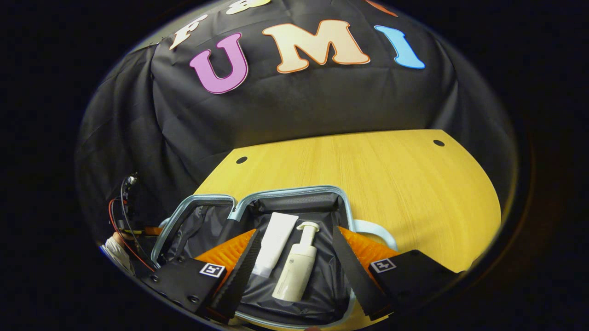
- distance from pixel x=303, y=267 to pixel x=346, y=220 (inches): 5.0
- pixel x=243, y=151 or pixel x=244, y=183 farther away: pixel x=243, y=151
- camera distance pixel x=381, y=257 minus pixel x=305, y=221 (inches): -9.7
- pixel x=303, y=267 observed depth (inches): 8.2
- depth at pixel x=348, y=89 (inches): 18.6
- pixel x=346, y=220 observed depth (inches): 9.4
